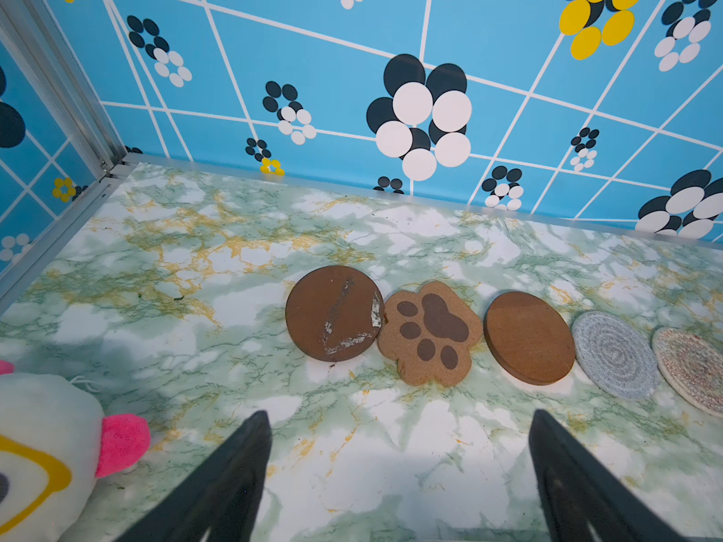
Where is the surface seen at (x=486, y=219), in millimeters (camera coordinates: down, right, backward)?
(-80, 208, -479)

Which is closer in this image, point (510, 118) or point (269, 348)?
point (269, 348)

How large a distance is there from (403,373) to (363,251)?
0.166 meters

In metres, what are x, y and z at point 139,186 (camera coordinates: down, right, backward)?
(-0.116, -0.317, -0.472)

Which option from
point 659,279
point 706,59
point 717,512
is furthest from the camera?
point 659,279

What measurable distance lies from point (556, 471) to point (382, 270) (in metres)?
0.336

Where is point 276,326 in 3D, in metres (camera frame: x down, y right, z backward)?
(0.057, -0.093, -0.359)

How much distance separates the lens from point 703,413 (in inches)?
12.62

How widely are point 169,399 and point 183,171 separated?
32.8 centimetres

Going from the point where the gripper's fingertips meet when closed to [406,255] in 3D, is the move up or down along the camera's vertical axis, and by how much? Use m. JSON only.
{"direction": "up", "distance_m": 0.067}

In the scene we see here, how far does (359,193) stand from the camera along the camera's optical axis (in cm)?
49.6

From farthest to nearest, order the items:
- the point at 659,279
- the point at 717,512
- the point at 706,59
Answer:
the point at 659,279 → the point at 706,59 → the point at 717,512

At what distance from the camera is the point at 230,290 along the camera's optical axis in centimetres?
38.2

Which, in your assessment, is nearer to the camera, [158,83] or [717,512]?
[717,512]

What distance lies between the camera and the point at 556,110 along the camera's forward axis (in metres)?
0.392

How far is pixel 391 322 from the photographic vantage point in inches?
14.18

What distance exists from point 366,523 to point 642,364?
1.174 feet

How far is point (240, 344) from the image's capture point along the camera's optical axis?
0.347 meters

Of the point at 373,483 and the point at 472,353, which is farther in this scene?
the point at 472,353

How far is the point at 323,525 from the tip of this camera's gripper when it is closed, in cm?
22.7

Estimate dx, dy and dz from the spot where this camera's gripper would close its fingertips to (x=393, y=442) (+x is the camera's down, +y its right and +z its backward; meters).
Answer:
(0.108, 0.022, -0.200)

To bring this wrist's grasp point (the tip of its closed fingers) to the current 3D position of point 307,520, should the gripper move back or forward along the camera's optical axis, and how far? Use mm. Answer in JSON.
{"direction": "forward", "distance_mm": 169}

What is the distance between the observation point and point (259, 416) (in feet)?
0.315

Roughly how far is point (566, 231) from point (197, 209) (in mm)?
575

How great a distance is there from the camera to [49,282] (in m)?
0.381

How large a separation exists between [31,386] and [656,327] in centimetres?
64.6

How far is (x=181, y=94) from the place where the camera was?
44.2cm
